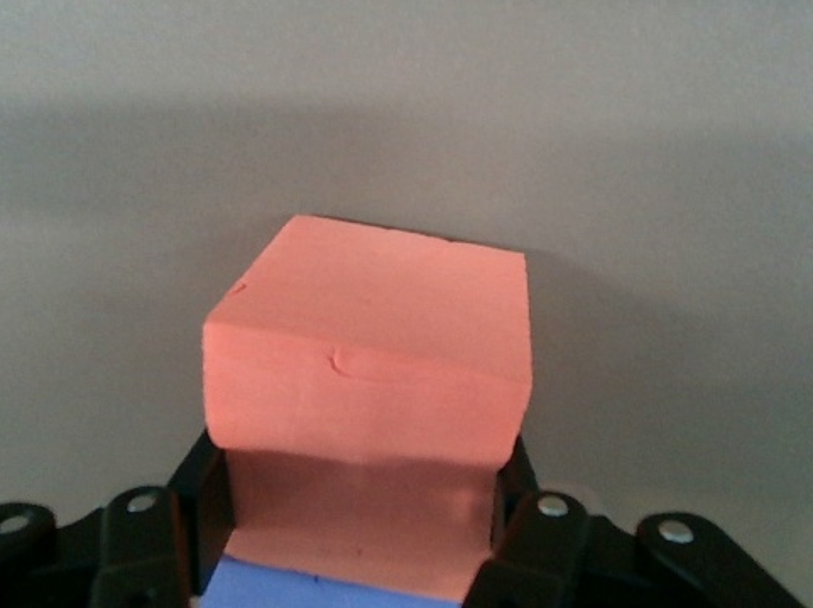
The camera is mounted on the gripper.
camera depth of the orange block located at 369,352:
0.12m
required jaw opening for the orange block located at 369,352:
0.06m
